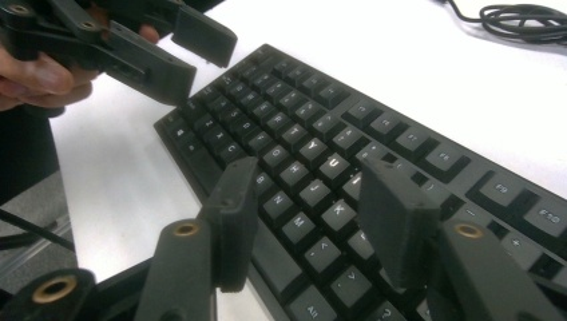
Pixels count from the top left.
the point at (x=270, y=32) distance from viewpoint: 12.6 inches
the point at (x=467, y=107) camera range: 7.5 inches
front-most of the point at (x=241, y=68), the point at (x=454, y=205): the point at (x=454, y=205)
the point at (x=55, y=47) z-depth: 4.8 inches
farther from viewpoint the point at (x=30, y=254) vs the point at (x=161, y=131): the point at (x=30, y=254)
